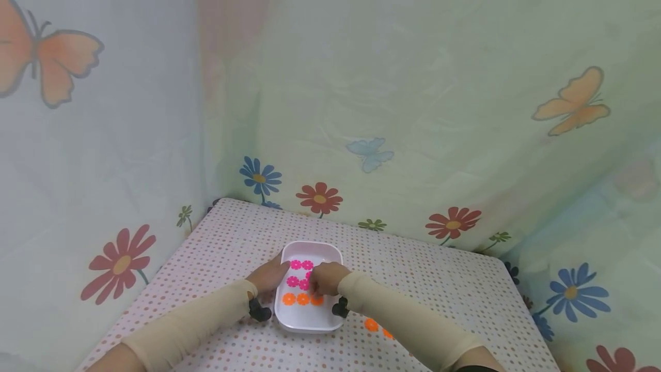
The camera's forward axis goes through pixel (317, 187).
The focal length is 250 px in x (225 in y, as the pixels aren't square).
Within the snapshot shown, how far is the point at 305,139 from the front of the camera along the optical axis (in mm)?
660

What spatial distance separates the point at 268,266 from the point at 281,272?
0.037 m

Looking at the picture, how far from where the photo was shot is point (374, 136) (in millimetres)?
617

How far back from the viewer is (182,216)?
2.263 ft

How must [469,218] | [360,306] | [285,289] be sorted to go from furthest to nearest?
[469,218], [285,289], [360,306]

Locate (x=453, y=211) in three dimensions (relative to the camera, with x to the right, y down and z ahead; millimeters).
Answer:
(411, 81, 742)

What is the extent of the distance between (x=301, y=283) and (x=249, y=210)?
1.120 ft

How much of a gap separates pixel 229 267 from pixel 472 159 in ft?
2.334

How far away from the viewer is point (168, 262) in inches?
25.85

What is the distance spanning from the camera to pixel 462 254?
0.831 meters

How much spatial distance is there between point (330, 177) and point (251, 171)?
26.0 centimetres

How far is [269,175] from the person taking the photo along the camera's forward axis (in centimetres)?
77.3

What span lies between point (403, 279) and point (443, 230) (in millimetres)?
232

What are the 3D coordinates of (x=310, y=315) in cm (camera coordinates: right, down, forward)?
(-1.7, 34.6, 59.5)

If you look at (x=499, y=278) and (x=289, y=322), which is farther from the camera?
(x=499, y=278)

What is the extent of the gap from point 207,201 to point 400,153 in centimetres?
64.6

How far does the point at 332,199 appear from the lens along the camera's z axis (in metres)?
0.796

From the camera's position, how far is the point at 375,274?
0.716 metres

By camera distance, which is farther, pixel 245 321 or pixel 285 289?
pixel 285 289

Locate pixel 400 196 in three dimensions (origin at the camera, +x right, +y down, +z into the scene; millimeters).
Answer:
(249, 33, 741)

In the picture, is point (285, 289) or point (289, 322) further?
point (285, 289)

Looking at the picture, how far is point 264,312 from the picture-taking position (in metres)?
0.530

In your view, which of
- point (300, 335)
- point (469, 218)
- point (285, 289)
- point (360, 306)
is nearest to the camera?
point (360, 306)
